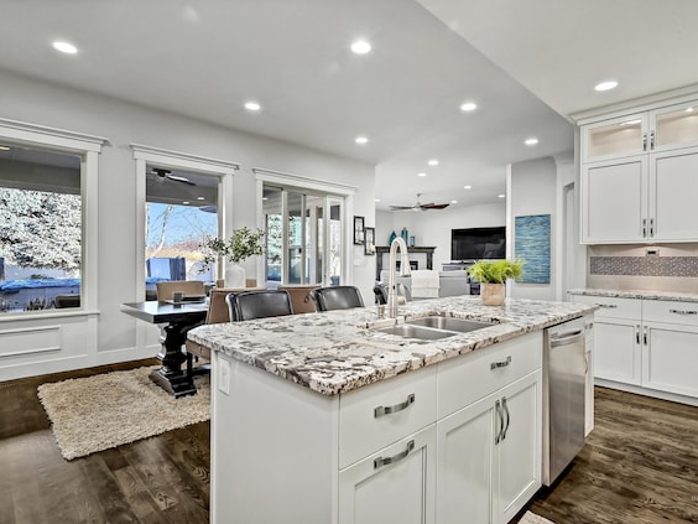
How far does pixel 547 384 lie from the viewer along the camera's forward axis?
5.93 ft

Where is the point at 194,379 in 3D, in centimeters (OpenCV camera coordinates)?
(-146, 112, 363)

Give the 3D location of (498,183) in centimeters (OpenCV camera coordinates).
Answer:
(332, -173, 836)

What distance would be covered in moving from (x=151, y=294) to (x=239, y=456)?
4284mm

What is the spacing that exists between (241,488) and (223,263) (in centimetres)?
396

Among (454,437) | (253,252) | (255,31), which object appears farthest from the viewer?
(253,252)

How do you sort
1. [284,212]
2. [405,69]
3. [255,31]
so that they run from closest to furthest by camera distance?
[255,31] < [405,69] < [284,212]

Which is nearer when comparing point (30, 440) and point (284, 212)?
point (30, 440)

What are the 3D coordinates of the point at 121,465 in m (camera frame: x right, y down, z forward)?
(-1.25, 1.12, 2.11)

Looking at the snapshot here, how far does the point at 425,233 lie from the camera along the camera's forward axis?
12800 mm

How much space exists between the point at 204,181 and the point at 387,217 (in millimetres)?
8155

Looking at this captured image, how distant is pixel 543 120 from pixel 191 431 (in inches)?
192

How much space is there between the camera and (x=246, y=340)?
138cm

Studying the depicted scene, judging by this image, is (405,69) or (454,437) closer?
(454,437)

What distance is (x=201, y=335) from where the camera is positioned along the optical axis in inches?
58.4

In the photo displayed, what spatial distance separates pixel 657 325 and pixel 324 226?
447 cm

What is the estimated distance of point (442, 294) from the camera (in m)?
7.74

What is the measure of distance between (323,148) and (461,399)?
5.11m

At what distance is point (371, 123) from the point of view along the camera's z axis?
15.5 ft

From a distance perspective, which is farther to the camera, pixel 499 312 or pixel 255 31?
pixel 255 31

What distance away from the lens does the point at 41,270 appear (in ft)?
12.9

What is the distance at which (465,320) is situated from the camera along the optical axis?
79.9 inches

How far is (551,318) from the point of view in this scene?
1.87 m
